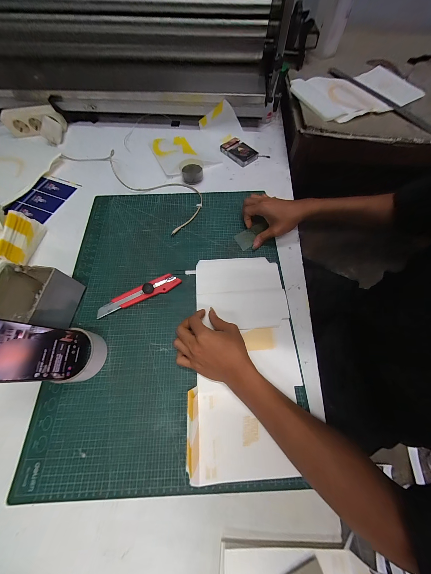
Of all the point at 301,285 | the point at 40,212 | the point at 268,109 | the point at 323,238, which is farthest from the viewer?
the point at 323,238

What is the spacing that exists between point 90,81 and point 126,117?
21.2cm

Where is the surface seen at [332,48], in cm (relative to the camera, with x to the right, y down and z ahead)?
(40.9, -83.0, 68.3)

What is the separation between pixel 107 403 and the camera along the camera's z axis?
1.062 ft

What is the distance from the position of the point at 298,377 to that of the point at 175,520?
26.4cm

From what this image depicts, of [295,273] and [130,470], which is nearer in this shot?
[130,470]

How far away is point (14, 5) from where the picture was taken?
0.65 meters

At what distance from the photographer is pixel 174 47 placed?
0.59 m

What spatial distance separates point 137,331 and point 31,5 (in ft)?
3.72

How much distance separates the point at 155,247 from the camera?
45.0 centimetres

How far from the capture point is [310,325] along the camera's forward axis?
1.236 ft

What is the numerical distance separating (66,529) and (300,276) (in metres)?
0.54

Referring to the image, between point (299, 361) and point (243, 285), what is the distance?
0.565 ft

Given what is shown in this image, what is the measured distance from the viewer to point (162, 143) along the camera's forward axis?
0.59 metres

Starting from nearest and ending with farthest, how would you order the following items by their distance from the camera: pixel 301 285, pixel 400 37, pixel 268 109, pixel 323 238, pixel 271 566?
pixel 271 566
pixel 301 285
pixel 268 109
pixel 400 37
pixel 323 238

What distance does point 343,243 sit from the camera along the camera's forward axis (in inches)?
47.97

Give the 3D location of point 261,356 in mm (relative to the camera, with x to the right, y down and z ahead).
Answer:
(82, 124, 347)

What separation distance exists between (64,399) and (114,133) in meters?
0.76

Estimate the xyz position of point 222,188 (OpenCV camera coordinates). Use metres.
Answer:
(0.019, -0.270, 0.535)

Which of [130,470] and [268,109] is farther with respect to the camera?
[268,109]

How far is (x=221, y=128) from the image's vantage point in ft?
2.06

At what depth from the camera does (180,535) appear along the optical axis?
262mm

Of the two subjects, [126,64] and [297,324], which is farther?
[126,64]
